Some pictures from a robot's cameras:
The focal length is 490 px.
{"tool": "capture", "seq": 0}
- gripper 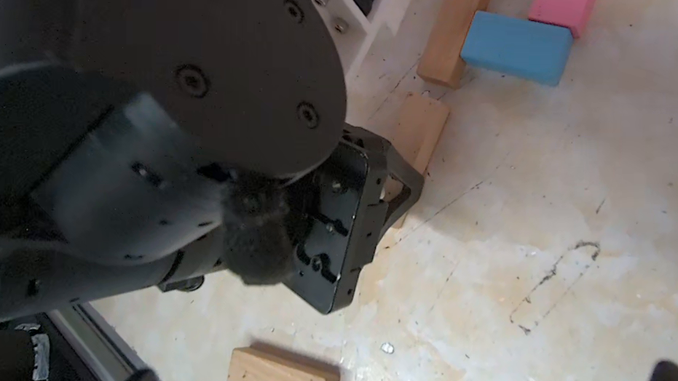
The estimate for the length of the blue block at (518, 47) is 2.3 inches.
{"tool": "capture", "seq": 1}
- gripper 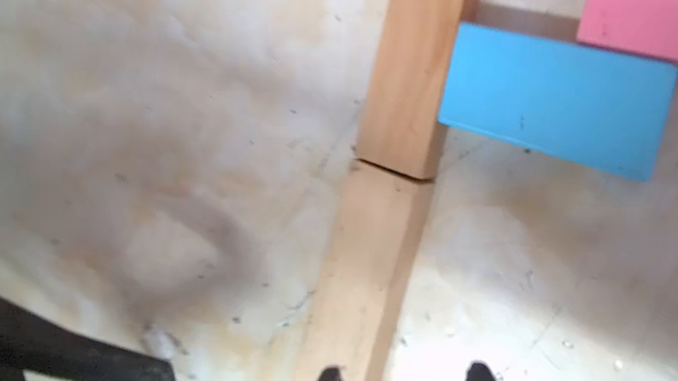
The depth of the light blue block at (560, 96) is 5.1 inches.
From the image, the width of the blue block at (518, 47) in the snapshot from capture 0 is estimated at 1.2 inches.
